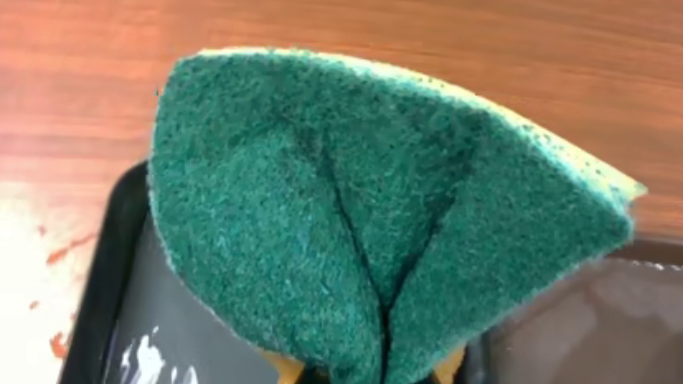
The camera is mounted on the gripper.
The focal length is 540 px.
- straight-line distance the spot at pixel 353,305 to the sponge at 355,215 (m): 0.013
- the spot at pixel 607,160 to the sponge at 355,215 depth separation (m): 0.271
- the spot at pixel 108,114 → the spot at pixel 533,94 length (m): 0.276
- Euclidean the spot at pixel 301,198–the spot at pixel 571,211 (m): 0.037
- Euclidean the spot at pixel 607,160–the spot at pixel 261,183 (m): 0.333
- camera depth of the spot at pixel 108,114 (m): 0.320
